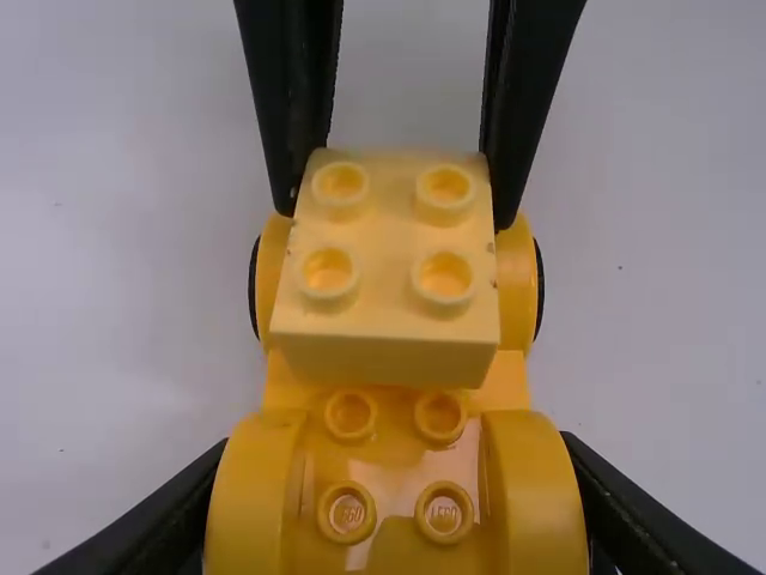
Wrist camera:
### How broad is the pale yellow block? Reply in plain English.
Roughly 0.032 m.

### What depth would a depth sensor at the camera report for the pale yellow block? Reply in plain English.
Roughly 0.070 m from the viewpoint.

